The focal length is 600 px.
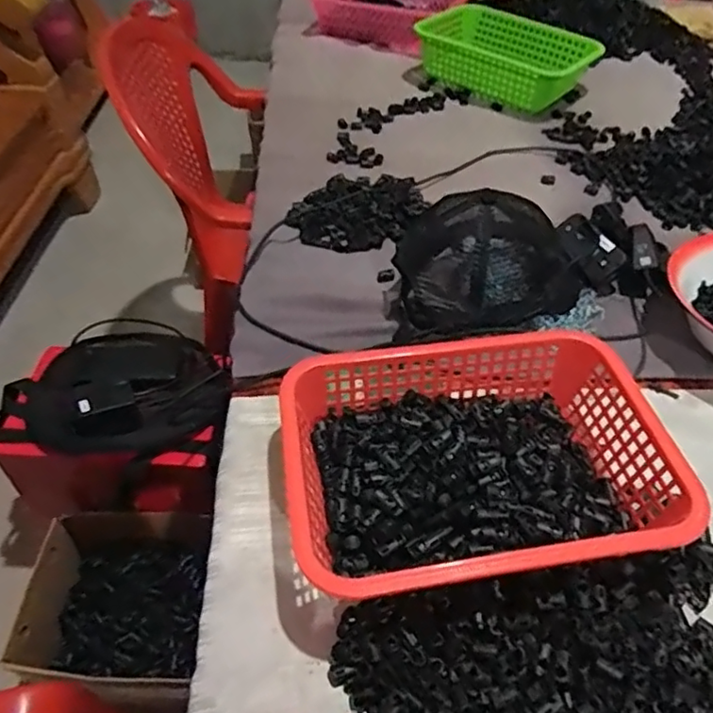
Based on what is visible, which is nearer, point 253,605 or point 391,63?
point 253,605

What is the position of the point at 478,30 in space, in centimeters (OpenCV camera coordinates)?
(23.0, -61.2, 117.0)

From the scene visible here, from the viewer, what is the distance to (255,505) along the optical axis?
19.88 inches

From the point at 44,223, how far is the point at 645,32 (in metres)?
1.34

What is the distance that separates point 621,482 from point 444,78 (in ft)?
2.74

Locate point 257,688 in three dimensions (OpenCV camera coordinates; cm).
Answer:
(-7.0, 23.5, 40.6)

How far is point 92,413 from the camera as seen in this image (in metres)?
0.76

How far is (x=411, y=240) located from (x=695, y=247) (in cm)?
33.7

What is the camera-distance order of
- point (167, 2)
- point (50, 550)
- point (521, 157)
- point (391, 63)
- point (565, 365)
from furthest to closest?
point (167, 2) > point (391, 63) > point (521, 157) > point (50, 550) > point (565, 365)

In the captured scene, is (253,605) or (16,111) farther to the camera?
(16,111)

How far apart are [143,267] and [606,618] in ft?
5.30

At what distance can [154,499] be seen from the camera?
2.718 feet

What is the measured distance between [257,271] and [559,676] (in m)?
0.52

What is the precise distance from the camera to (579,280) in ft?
2.36

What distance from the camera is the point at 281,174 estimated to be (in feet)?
2.76

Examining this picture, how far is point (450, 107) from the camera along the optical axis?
1055mm

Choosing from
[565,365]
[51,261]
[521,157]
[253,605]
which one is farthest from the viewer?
[51,261]

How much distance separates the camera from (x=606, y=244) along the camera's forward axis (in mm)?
709

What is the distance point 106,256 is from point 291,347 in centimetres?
125.1

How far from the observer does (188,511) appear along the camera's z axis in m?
0.86

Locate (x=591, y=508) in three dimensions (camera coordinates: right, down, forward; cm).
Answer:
(19.4, 12.6, 48.7)

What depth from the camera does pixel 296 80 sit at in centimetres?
104.1

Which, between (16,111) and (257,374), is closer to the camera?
(257,374)
